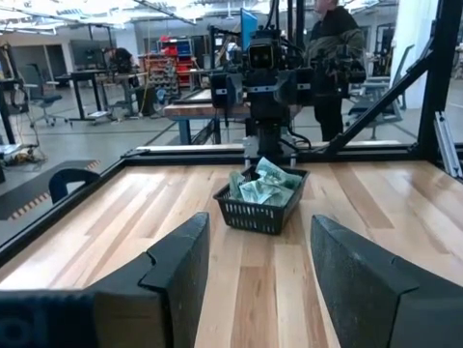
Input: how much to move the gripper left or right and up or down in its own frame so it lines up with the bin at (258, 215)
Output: 2.0 cm right, then 14.7 cm down
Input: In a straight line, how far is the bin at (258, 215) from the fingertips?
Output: About 33.7 cm
